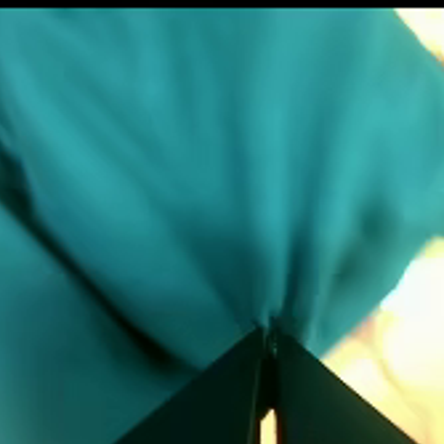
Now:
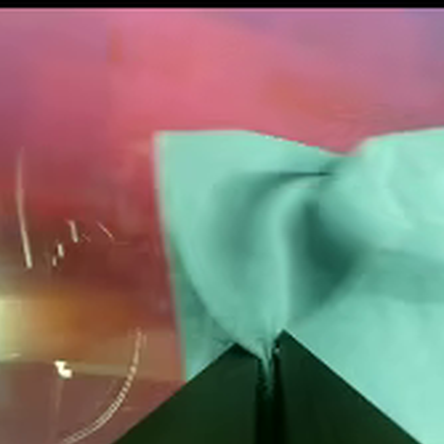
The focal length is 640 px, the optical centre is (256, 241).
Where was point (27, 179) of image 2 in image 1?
out of view
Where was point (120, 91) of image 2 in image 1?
out of view
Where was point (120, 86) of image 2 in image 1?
out of view
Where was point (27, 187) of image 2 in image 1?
out of view
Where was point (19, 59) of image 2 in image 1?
out of view
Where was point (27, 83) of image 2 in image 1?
out of view
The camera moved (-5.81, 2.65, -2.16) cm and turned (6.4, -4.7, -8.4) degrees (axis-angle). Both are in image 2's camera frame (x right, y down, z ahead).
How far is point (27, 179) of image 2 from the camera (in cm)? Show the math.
In image 1: out of view, so can't triangulate
Estimated depth ~ 23.8 cm
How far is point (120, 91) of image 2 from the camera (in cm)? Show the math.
In image 1: out of view, so can't triangulate
Estimated depth ~ 25.0 cm
